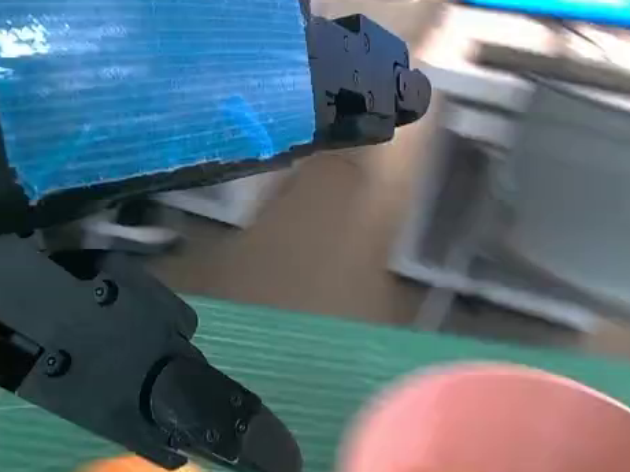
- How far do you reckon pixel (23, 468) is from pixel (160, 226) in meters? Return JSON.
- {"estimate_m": 1.63}
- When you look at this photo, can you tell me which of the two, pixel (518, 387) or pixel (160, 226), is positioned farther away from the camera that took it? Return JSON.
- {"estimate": "pixel (160, 226)"}
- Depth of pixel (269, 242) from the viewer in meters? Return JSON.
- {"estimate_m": 1.90}
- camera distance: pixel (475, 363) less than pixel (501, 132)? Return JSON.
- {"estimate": true}
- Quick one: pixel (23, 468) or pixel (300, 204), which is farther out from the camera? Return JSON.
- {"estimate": "pixel (300, 204)"}
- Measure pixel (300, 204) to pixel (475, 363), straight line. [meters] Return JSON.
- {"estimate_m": 1.70}
